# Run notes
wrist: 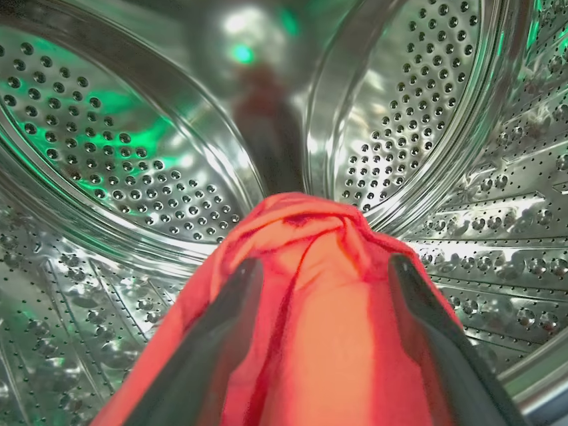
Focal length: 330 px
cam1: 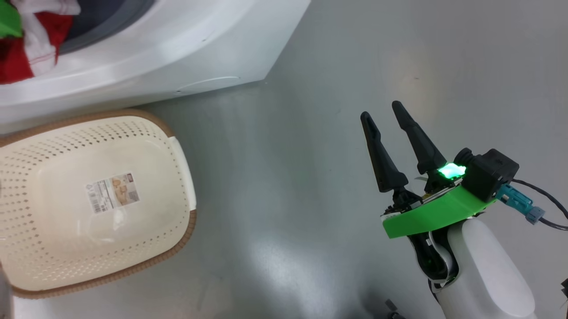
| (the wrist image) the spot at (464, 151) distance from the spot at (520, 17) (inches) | 4.6 |
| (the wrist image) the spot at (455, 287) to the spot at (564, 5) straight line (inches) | 9.0 |
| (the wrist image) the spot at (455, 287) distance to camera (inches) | 9.9 |
